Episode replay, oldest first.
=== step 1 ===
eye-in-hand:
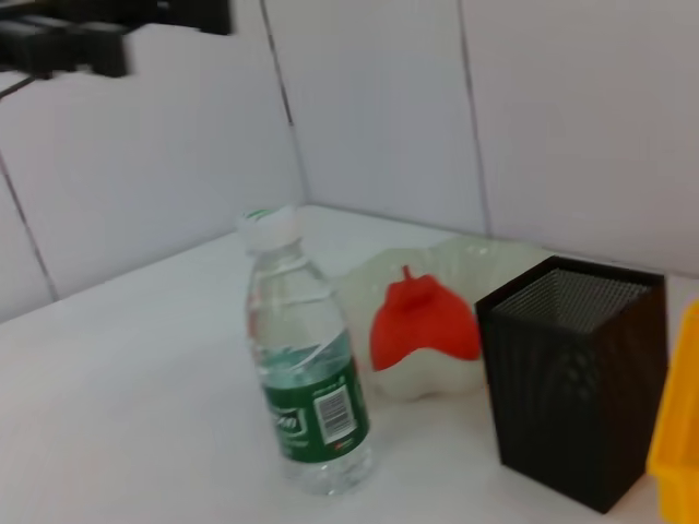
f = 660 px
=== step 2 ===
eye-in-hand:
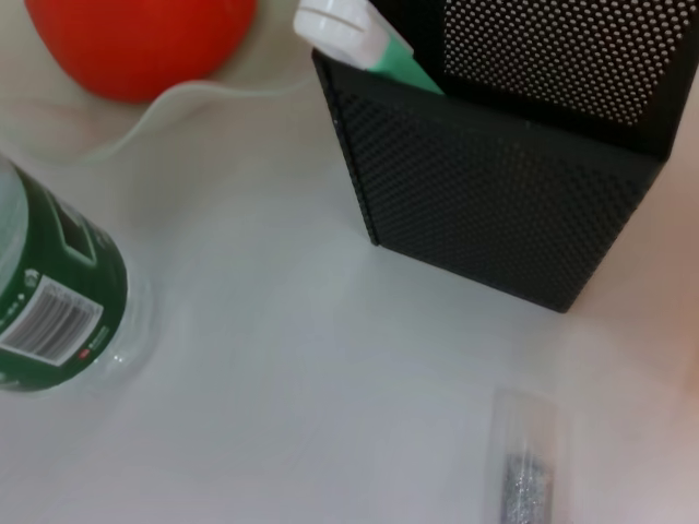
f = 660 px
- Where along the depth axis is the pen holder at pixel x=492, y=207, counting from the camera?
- 164 millimeters, roughly.
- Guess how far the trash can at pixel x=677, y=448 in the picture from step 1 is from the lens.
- The depth is 292 millimeters.
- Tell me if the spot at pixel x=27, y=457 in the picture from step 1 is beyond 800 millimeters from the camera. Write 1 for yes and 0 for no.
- 0
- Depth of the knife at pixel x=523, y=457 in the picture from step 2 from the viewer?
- The camera is 206 millimeters from the knife at pixel x=523, y=457 in the picture from step 2.
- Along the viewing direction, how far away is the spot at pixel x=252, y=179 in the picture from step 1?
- Somewhere near 1014 millimeters.
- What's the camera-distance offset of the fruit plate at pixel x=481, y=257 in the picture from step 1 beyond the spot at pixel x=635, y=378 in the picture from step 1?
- It's 268 millimeters deeper.
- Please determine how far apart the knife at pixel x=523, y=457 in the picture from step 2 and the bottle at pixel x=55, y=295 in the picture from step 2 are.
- Roughly 144 millimeters.
